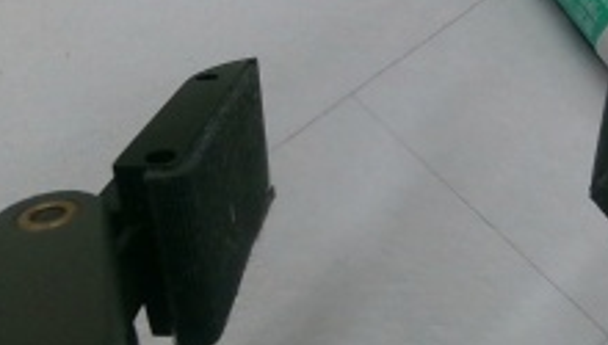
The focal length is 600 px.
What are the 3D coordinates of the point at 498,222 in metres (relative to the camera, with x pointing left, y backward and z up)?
(-0.050, -0.150, -0.013)

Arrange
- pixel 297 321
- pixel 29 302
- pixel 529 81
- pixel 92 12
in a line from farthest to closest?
pixel 92 12, pixel 529 81, pixel 297 321, pixel 29 302

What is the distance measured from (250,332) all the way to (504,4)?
0.126 metres

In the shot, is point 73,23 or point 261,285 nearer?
point 261,285

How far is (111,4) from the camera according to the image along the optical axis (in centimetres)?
19.2

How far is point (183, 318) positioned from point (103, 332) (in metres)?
0.025

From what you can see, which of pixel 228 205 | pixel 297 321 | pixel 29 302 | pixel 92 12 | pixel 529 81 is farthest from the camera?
pixel 92 12

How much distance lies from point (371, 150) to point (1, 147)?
0.317ft

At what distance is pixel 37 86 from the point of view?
178 mm

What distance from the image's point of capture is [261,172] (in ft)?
0.374

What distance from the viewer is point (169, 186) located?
0.258ft

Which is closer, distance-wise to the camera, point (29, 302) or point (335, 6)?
point (29, 302)

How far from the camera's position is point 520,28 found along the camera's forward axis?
179mm

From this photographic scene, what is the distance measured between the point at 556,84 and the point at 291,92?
78mm

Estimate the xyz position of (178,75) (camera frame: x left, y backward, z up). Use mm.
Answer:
(35, -177, 28)

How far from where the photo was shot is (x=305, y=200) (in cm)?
15.6

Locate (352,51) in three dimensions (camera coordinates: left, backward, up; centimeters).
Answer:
(-1.5, -17.9, 3.6)

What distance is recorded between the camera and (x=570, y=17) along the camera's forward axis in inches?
6.81

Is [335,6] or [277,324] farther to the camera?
[335,6]

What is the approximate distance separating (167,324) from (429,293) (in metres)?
0.073

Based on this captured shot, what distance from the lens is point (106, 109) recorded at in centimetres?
17.3

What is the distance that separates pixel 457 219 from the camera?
0.151 meters

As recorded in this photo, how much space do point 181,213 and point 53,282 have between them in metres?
0.017
